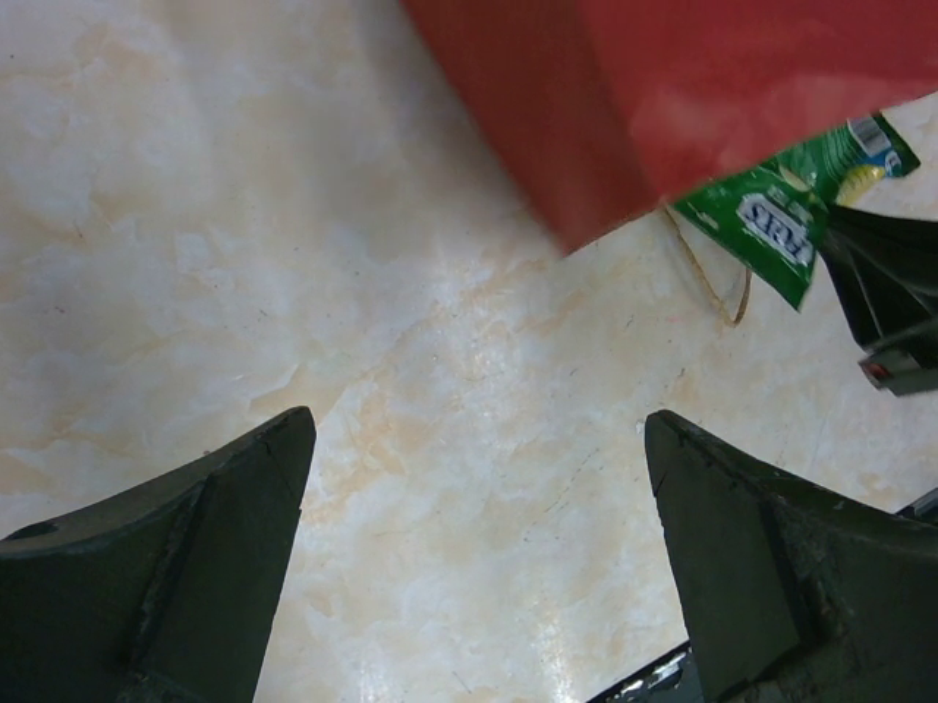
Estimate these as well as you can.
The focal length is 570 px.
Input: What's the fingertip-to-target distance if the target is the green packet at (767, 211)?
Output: 22.3 cm
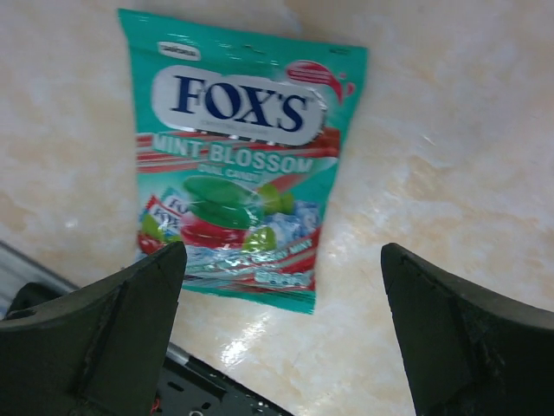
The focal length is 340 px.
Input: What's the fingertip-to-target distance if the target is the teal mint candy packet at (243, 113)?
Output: 8.6 cm
